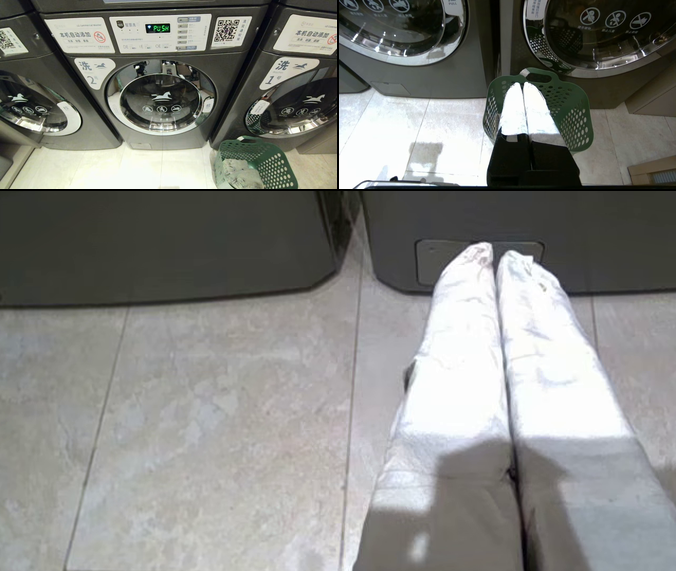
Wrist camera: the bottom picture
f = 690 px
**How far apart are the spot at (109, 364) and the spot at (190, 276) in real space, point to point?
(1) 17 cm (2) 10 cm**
(1)

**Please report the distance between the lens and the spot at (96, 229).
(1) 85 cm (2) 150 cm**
(1)

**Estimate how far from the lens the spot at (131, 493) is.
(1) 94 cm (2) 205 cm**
(1)

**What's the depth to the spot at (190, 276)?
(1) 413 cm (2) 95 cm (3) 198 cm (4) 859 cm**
(2)

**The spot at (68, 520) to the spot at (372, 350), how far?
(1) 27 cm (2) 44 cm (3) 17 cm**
(2)

